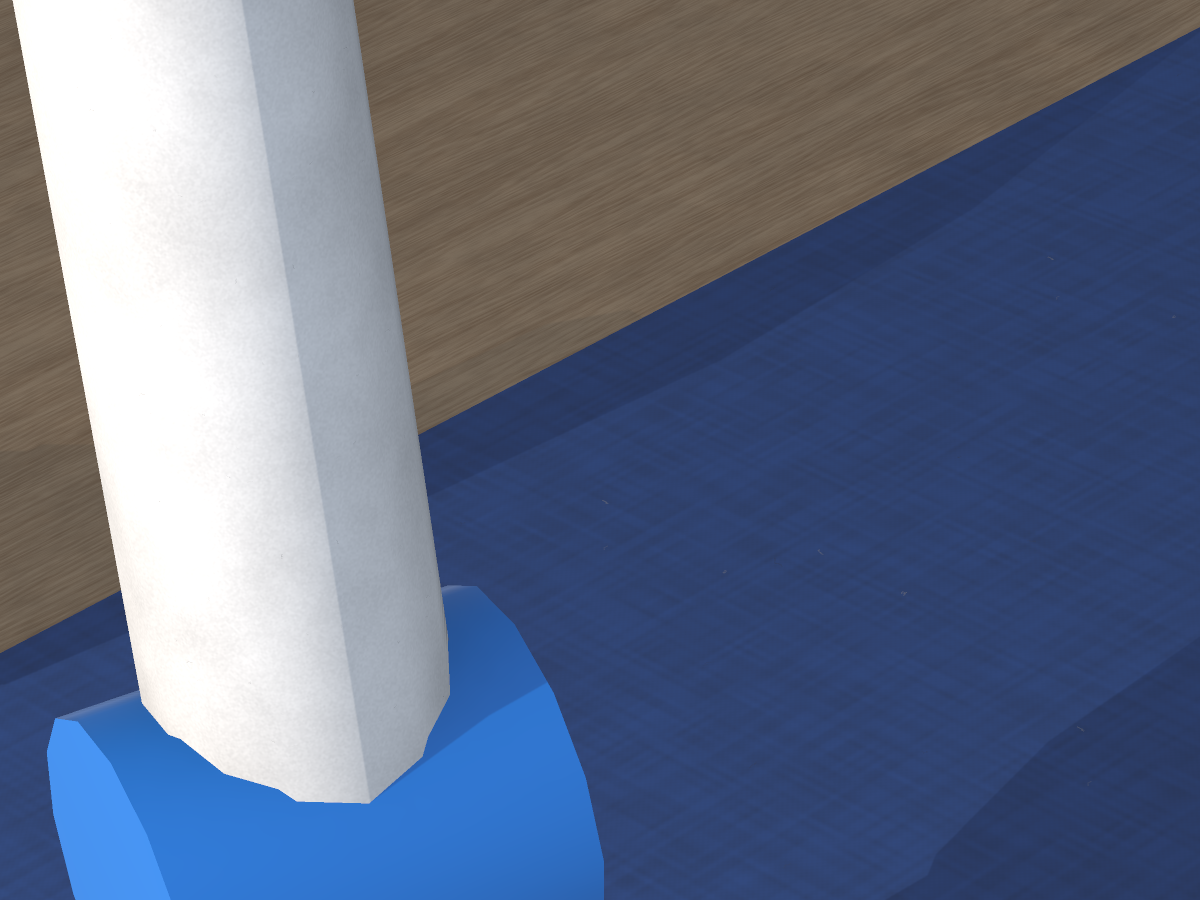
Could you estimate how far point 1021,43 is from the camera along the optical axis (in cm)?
313.7

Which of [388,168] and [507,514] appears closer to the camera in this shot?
[507,514]

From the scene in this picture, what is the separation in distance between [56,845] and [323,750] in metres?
0.31

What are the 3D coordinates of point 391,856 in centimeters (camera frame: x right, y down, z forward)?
(-4.4, 8.6, 104.1)

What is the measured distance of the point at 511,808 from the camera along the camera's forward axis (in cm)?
105.0

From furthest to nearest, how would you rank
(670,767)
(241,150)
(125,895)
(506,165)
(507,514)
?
(506,165), (507,514), (670,767), (125,895), (241,150)

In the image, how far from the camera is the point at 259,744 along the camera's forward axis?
1032mm

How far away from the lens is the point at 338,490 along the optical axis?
1009 millimetres

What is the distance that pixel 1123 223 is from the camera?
1.57 metres

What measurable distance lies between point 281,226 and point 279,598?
0.08 meters

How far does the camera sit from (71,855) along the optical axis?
43.17 inches

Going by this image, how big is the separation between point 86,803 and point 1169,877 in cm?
32.3

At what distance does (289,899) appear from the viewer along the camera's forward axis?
1.03m

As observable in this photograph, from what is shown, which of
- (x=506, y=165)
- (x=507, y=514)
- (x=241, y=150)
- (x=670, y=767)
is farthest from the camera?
(x=506, y=165)

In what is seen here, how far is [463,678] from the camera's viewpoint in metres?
1.06

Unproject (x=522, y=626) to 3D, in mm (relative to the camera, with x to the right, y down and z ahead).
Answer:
(-22, 50, 1397)

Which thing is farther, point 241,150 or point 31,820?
point 31,820

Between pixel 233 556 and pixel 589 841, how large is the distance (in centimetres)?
10.8

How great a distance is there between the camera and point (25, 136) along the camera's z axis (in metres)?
3.16

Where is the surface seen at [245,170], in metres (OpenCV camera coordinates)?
(-0.070, -0.055, 0.971)

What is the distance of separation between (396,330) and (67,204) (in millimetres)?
75
